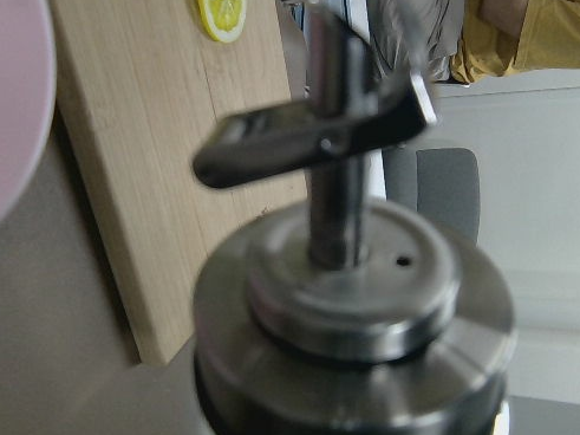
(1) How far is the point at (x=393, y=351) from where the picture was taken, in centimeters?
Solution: ~14.2 cm
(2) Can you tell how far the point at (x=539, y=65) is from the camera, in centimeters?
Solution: ~132.5 cm
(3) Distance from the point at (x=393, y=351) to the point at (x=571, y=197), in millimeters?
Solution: ~2463 mm
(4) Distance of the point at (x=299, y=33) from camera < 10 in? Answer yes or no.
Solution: no
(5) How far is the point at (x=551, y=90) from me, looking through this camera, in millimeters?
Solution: ~2163 mm
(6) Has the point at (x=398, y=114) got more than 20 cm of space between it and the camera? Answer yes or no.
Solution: no
